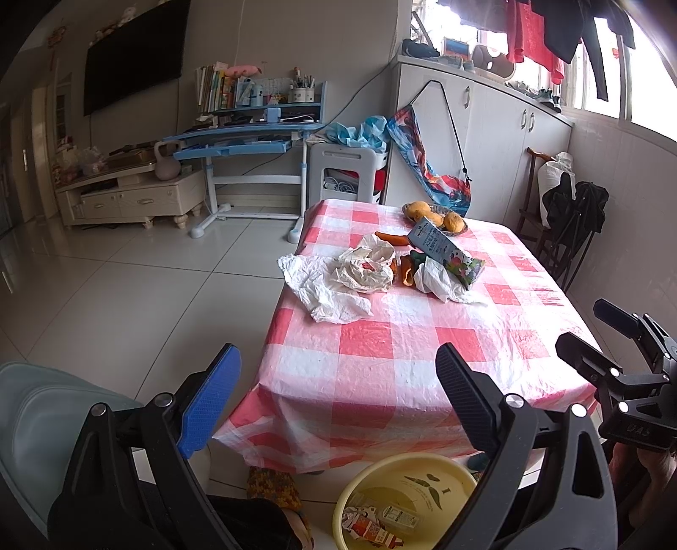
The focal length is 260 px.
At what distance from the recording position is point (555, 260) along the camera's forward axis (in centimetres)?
109.0

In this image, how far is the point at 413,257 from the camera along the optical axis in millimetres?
370

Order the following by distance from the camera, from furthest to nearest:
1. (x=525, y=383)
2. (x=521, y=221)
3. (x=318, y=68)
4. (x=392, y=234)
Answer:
(x=521, y=221) → (x=318, y=68) → (x=392, y=234) → (x=525, y=383)

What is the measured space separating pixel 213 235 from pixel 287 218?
449 millimetres

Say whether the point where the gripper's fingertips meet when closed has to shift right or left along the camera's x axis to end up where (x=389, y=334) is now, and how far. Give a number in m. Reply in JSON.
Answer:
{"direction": "right", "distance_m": 0.059}

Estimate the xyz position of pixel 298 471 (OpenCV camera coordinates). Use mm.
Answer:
(-62, 321, 334)

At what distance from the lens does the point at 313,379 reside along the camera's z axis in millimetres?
225

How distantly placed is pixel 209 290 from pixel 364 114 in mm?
1255

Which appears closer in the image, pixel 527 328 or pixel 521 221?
pixel 527 328

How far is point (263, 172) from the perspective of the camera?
1.50 meters

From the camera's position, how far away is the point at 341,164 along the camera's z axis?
1.24 meters

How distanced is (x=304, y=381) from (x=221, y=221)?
1.51m

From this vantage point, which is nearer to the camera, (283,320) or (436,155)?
(283,320)

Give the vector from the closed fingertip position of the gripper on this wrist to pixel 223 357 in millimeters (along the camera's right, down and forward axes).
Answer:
(-45, -2, -37)

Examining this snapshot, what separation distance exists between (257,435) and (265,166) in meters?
1.54

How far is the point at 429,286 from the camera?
33.9cm

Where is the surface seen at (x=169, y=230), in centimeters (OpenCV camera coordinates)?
(-103.9, -27.9, 136.8)

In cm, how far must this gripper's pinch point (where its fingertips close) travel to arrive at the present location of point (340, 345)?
13.9

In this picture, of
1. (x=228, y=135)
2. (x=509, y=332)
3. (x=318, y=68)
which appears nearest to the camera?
(x=509, y=332)

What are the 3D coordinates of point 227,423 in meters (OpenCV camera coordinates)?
(-0.110, 0.149, 0.216)

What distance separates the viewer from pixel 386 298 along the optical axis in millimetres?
336

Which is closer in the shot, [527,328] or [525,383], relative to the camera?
[525,383]

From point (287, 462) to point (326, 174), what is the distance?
1.30 metres

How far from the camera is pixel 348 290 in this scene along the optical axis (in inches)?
13.16

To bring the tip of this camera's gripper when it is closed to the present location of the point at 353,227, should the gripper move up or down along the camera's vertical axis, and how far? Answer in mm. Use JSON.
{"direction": "up", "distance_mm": 126}

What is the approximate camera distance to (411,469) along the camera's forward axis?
336 mm

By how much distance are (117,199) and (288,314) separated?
5.961 feet
